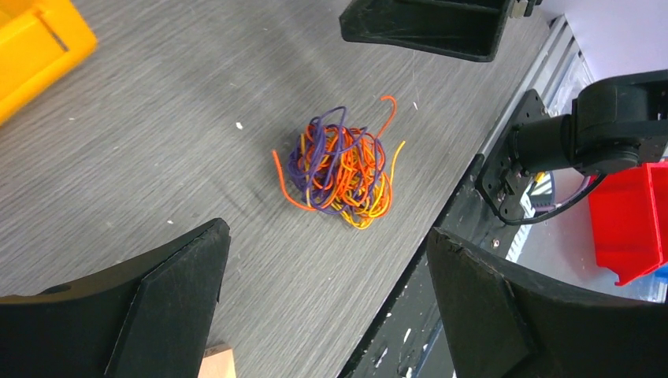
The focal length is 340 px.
If horizontal pixel positions are counted from the image's right edge, is the small wooden block located at [217, 354]'s value smaller or larger than the gripper's?
=> Larger.
Which way should the gripper move sideways to bump into the small wooden block located at [217, 354], right or left, from the camera's view?
=> Left.
In a top-bottom mirrored copy of this photo, which side shows the yellow bin located at [47, 37], left or right?
=> Left.
